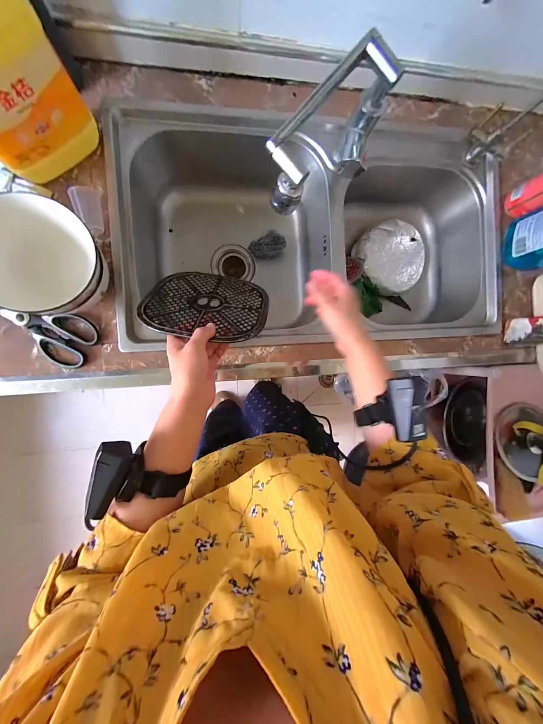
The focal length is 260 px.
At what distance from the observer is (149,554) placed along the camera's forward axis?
220 millimetres

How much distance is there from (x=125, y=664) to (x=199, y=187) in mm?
743

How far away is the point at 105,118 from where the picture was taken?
0.43 m

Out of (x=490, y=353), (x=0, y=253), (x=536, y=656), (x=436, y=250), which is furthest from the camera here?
(x=436, y=250)

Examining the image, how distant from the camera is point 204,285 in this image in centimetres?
44.8

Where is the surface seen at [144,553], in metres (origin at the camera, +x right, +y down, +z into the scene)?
(-0.110, 0.166, 0.221)

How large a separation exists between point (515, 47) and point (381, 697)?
91.2 centimetres

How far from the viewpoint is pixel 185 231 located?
2.058 feet

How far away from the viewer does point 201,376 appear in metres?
0.30

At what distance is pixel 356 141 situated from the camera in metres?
0.43

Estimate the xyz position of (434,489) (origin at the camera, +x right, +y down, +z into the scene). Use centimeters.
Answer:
(17.0, 13.2, 26.6)

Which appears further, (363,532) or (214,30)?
(214,30)

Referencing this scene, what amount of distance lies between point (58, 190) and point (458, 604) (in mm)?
694

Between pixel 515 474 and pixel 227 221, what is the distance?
996 millimetres

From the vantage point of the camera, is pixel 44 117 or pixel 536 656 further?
pixel 44 117

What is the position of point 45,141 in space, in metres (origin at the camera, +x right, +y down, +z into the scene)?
(-0.321, -0.314, 0.362)

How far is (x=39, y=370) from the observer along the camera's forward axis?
1.412ft

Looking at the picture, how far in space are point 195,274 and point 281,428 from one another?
326 mm

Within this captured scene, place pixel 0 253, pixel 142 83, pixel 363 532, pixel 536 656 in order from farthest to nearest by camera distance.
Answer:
pixel 142 83
pixel 0 253
pixel 363 532
pixel 536 656

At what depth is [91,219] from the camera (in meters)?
0.42

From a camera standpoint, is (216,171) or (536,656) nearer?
(536,656)

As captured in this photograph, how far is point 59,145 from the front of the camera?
0.38 meters

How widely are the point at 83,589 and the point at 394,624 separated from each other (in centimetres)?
25.7
